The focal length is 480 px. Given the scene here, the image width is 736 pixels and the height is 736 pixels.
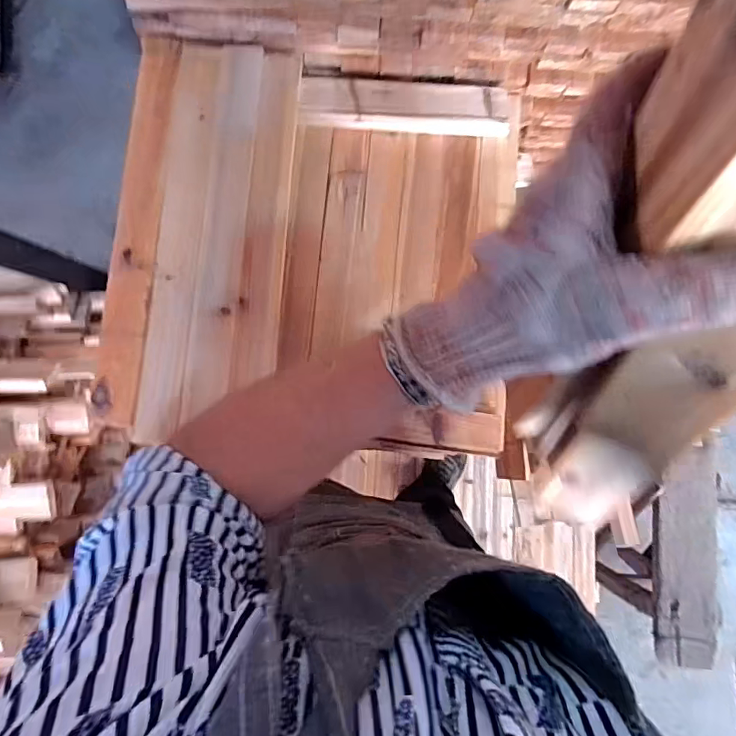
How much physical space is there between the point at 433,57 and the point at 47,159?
6.556ft

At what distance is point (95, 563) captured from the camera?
228 mm

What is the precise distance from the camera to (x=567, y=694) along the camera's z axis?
0.242 metres

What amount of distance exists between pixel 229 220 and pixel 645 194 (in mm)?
486

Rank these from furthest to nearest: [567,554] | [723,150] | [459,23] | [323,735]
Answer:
[567,554] → [459,23] → [323,735] → [723,150]

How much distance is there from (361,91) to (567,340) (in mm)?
568

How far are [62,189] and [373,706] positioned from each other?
243.9 centimetres

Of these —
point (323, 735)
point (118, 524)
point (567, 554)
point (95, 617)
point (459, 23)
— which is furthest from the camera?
point (567, 554)

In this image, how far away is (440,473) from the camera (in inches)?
50.73

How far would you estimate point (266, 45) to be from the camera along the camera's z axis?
0.584 m

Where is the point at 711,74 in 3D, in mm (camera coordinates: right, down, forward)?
(100, -87, 140)

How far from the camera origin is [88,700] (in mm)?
172

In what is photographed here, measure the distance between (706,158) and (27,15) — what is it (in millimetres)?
2398

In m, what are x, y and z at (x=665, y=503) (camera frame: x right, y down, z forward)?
(0.775, 0.344, 1.349)

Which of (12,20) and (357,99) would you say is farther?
(12,20)

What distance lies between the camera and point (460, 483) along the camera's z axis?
1348mm

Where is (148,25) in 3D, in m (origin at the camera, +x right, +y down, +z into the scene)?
(-0.277, -0.434, 0.554)

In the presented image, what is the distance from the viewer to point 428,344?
0.724 feet

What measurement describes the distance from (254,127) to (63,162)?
190.0 cm

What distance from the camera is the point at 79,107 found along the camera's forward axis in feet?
6.222

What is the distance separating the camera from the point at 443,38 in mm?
575

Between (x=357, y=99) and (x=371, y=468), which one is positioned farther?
(x=371, y=468)

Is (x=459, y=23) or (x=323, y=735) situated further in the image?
(x=459, y=23)
